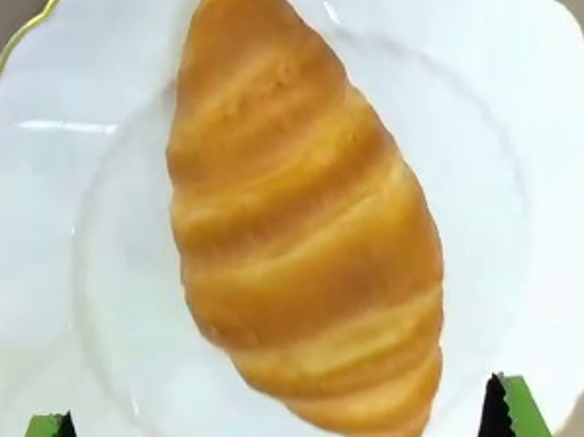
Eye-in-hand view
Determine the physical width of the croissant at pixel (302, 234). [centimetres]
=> 6.6 centimetres.
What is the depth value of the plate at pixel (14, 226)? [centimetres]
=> 19.0 centimetres.
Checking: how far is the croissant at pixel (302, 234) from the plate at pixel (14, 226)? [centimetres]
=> 7.9 centimetres.
